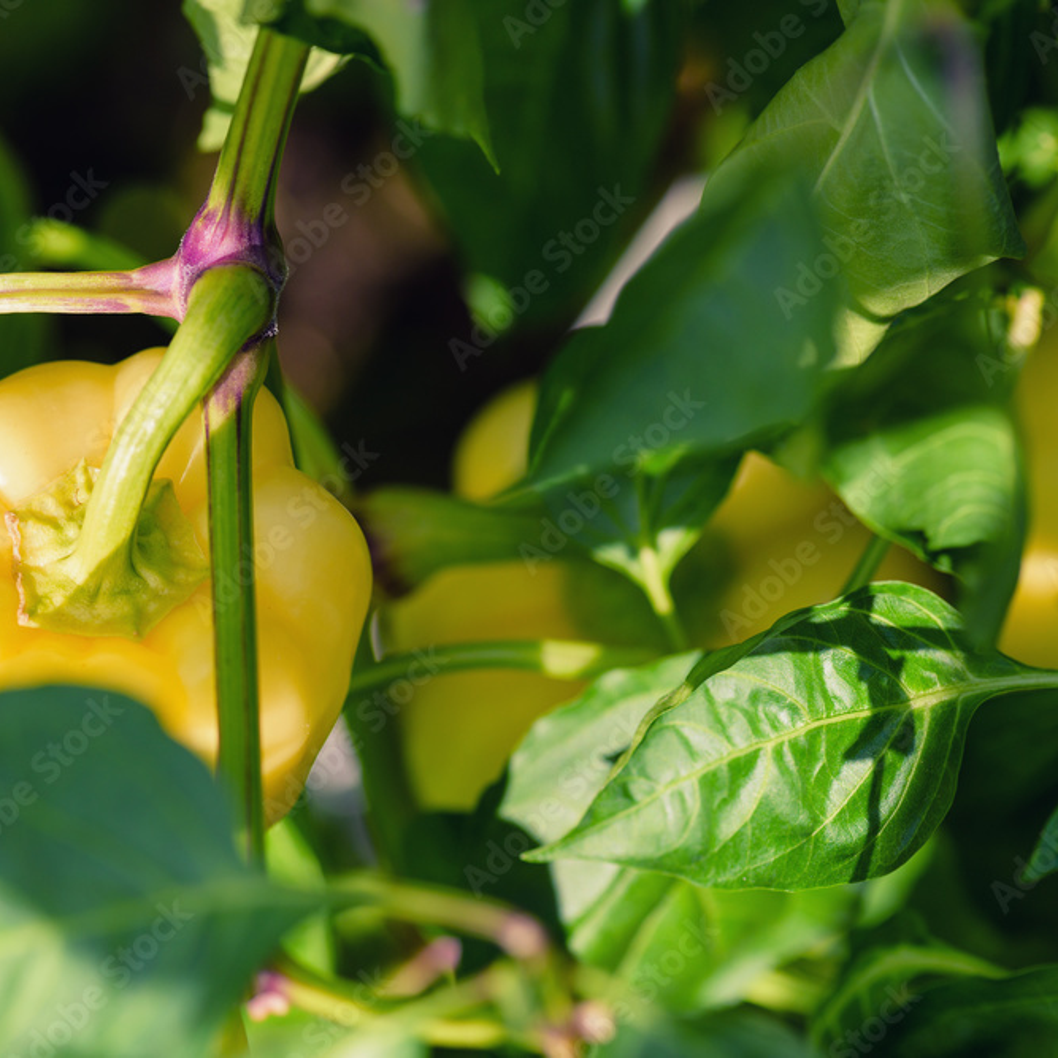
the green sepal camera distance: 24.5 cm
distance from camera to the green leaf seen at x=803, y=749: 23.6 cm
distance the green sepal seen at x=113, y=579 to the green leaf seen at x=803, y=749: 9.5 cm
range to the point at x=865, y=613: 24.5 cm
